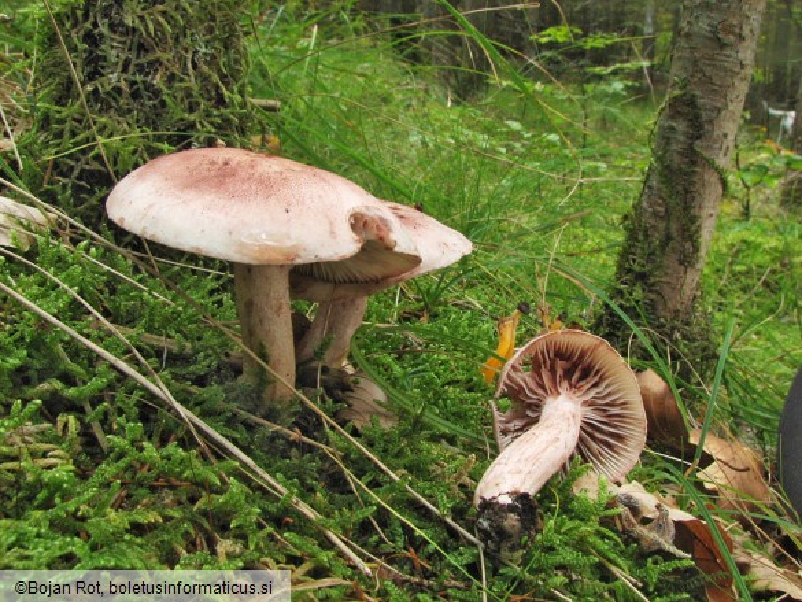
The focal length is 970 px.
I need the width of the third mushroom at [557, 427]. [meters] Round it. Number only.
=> 0.06
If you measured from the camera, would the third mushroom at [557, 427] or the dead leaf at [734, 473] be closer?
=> third mushroom
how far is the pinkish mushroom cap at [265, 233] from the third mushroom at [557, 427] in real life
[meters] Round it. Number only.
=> 0.14
